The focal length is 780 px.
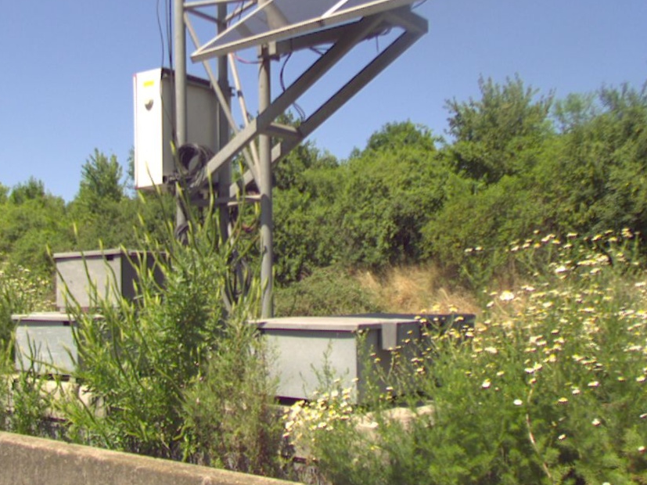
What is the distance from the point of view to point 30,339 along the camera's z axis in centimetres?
406

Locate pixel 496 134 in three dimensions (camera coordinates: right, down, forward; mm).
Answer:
(6095, -3734, 30061)

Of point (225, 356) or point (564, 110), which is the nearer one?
point (225, 356)

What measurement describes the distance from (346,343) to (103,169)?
42564 millimetres

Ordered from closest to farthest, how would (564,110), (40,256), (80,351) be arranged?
(80,351) < (564,110) < (40,256)

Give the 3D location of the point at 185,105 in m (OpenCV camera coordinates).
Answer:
(-0.72, -0.69, 4.02)

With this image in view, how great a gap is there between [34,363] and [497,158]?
27088 millimetres

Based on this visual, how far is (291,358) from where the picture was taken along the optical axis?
3.13 meters

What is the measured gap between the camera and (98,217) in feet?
138

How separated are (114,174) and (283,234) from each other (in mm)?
16187

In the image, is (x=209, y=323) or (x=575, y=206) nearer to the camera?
(x=209, y=323)

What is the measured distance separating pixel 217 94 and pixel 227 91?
1.12 feet

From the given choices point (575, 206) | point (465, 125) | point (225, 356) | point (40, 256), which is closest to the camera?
point (225, 356)

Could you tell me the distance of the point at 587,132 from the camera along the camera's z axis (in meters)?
27.7

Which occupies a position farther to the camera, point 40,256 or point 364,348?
point 40,256

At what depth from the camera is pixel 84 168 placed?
142 feet

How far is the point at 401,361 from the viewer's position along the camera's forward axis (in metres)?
3.24

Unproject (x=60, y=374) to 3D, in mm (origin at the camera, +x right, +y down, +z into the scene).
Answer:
(-1435, 701, 4087)

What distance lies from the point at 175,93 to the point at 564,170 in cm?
2536

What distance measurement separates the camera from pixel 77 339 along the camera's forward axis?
12.5 ft

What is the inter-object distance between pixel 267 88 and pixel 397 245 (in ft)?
91.2

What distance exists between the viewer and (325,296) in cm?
2852

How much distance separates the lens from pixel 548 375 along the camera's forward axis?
2.80 m
